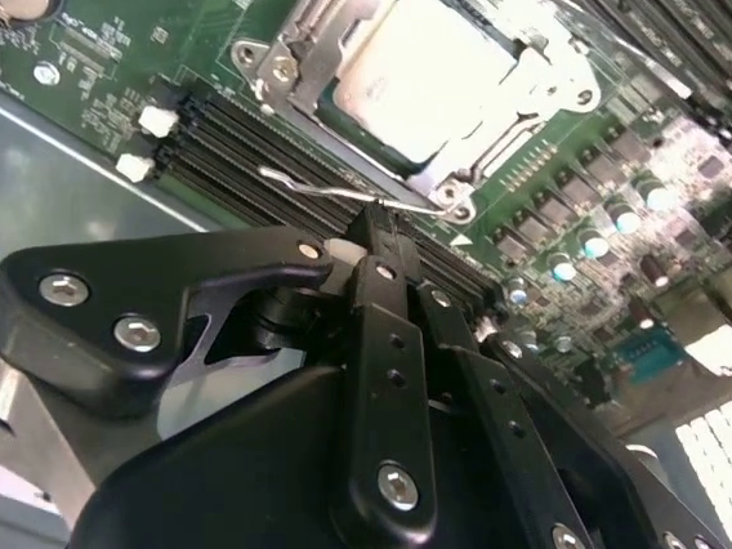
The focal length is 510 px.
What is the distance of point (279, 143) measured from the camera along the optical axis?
0.175 meters

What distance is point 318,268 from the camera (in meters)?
0.109

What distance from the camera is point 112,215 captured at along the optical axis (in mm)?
184

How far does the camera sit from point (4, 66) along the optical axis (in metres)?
0.165

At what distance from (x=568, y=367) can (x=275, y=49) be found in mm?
188

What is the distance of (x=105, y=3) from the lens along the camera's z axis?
15.2 cm

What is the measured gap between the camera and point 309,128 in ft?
0.567

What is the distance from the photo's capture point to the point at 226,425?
0.067 metres

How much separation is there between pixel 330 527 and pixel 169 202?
15.7 centimetres

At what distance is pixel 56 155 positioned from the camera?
0.174 metres

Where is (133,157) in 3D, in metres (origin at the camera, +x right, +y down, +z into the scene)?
(-0.078, -0.039, 0.166)

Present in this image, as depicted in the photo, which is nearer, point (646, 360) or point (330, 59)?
point (330, 59)

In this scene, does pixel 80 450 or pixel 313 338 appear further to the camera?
pixel 313 338

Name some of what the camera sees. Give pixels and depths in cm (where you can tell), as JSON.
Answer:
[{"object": "cpu cover", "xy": [304, 27], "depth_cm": 14.9}, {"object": "thin wire locking lever", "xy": [309, 188]}]

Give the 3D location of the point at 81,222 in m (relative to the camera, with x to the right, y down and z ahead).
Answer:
(-0.108, -0.020, 0.188)

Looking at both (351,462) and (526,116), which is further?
(526,116)

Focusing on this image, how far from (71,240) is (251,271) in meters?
0.136
